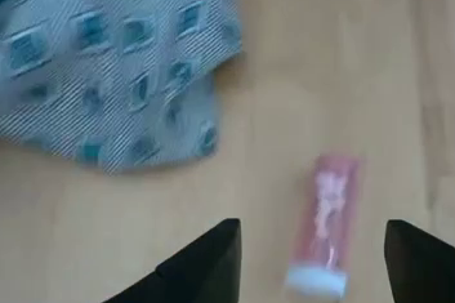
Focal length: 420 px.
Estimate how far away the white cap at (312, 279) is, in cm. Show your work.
Real size ≈ 2.6 cm
Opposite edges: (286, 275), (346, 285)
Size in the image = √((346 − 286)² + (285 − 275)²) = 61 px
Depth = focal length × real size / size in the image = 420 × 2.6 / 61 = 17.9 cm
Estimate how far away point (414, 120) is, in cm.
22.4
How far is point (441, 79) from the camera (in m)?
0.235
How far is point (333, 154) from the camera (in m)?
0.213
